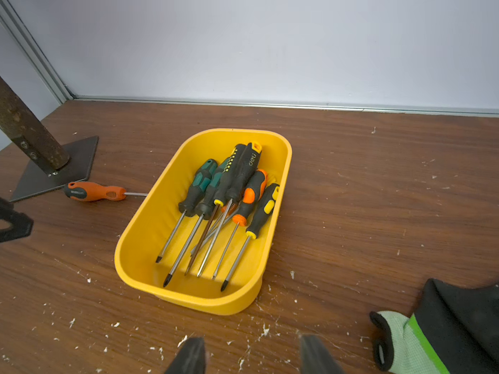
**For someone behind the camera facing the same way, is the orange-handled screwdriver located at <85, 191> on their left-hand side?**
yes

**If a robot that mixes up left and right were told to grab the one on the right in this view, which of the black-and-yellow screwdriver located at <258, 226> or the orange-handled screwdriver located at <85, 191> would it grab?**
the orange-handled screwdriver

